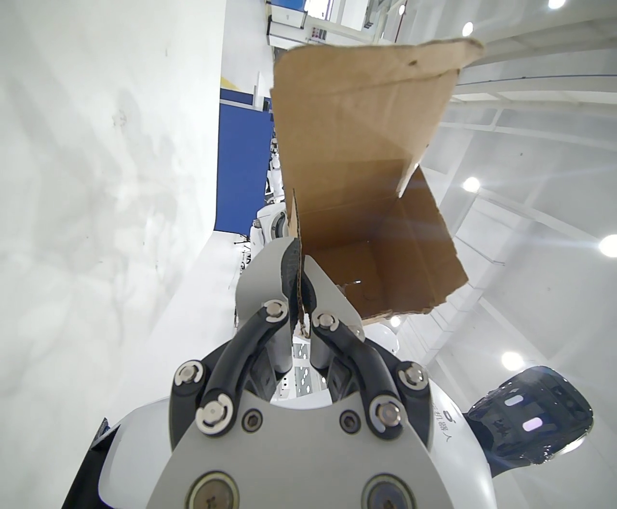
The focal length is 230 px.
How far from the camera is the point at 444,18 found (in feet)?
16.08

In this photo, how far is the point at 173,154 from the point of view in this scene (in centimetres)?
33.8

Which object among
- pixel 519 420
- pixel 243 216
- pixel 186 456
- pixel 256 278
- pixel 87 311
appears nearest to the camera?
pixel 186 456

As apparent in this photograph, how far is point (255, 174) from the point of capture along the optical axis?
108.6 cm

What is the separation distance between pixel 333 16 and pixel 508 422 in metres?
7.83

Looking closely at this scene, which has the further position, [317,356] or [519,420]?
[519,420]

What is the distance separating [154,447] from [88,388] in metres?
0.19

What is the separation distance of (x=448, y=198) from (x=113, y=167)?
630.1 centimetres

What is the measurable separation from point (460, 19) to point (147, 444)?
26.507 feet

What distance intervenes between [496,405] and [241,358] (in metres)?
0.64

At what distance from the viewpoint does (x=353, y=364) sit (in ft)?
0.24

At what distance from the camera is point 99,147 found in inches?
7.31

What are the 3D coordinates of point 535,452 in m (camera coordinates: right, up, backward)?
(0.453, -0.369, -0.381)

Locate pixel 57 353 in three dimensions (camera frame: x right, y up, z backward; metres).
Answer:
(-0.189, -0.072, -0.164)

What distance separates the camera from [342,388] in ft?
0.27

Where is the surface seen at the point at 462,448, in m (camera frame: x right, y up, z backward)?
(0.257, -0.298, -0.338)

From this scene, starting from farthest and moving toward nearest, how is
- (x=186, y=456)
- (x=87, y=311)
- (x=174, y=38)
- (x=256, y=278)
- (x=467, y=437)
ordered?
(x=467, y=437) → (x=174, y=38) → (x=87, y=311) → (x=256, y=278) → (x=186, y=456)

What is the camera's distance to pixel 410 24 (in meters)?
5.55

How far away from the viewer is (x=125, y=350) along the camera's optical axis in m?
0.27

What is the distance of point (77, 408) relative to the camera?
0.19 meters

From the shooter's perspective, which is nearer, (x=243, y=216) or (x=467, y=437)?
(x=467, y=437)

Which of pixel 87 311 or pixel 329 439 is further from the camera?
pixel 87 311

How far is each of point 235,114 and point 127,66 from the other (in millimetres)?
879
